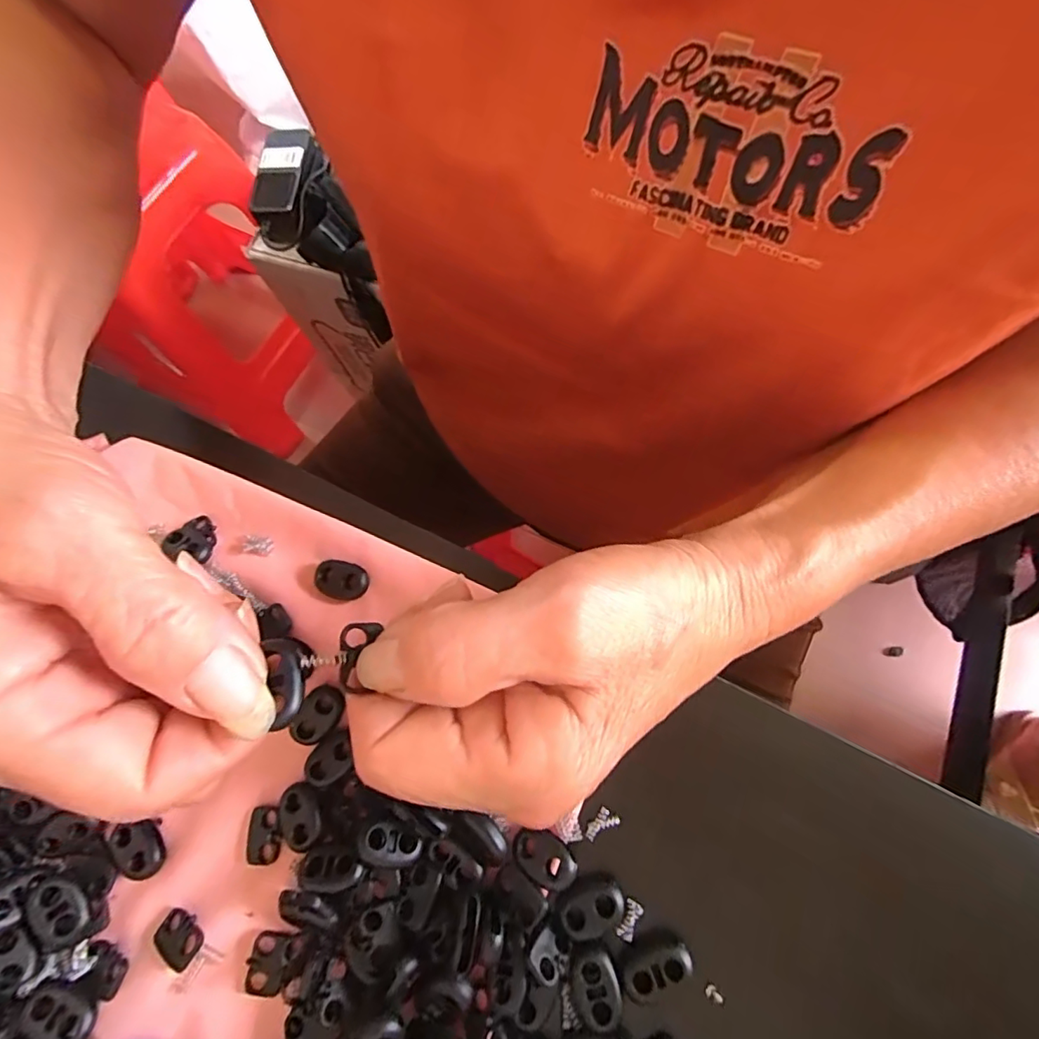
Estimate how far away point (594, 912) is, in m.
0.170
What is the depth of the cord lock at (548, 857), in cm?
17.4
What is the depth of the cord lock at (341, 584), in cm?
21.5
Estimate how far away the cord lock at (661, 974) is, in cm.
16.6
